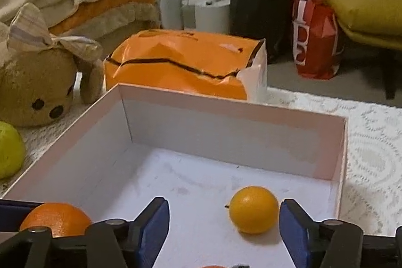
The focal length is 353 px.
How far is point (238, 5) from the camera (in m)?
1.578
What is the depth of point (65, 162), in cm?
24.5
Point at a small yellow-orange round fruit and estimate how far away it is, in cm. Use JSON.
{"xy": [253, 209], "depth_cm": 22.8}
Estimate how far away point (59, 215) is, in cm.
16.1
